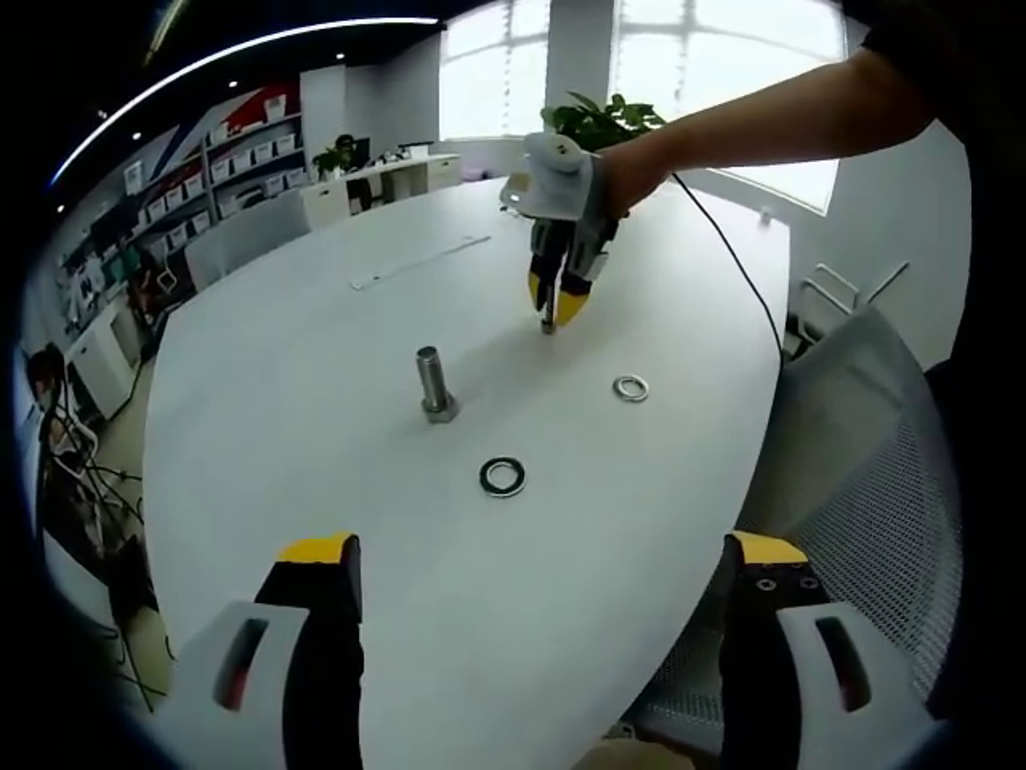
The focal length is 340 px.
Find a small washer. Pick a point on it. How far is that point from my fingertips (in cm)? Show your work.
Where the fingertips would meet: at (541, 551), depth ≈ 11.6 cm
Small washer: at (492, 464), depth ≈ 25.6 cm
Forward = object depth - fingertip depth = 25.6 - 11.6 = 14.0 cm
Right of the fingertips ≈ -3.4 cm
Down from the fingertips ≈ -0.3 cm
Total distance = √(forward² + right² + down²) = √(14.0² + (-3.4)² + (-0.3)²) = 14.4 cm
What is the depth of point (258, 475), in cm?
22.9
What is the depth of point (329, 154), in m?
2.055
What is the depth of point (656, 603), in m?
0.177
